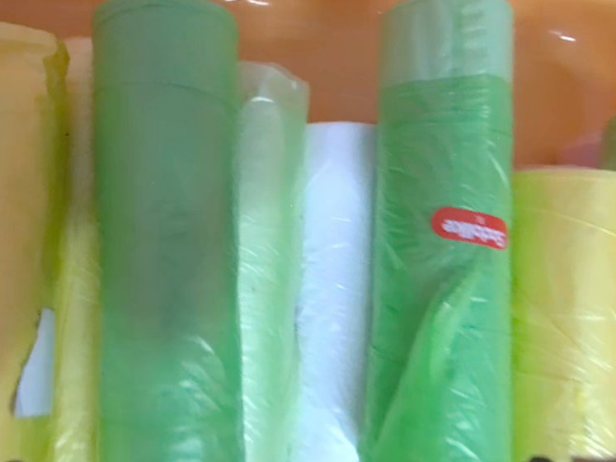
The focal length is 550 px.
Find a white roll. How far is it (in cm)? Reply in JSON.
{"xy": [335, 298], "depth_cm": 19.2}
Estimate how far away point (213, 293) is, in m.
0.14
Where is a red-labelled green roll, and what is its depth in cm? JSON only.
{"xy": [441, 340], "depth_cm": 16.1}
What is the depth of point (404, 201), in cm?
17.5
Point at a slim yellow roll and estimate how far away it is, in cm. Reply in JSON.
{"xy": [576, 298], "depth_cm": 17.2}
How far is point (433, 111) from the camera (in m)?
0.17
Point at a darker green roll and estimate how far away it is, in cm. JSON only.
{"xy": [167, 253], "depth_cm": 14.2}
